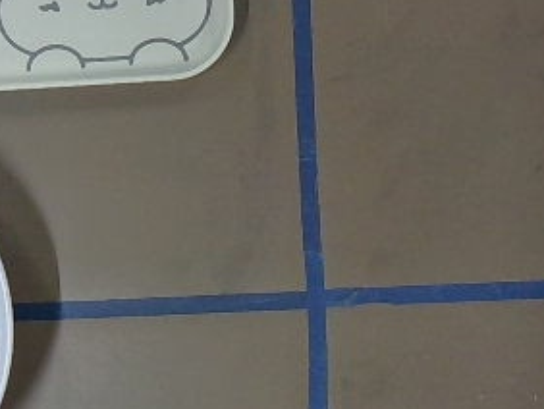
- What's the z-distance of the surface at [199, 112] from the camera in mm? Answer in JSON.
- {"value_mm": 488}
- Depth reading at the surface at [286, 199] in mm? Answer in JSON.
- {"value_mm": 490}
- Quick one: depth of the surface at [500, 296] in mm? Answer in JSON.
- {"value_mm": 491}
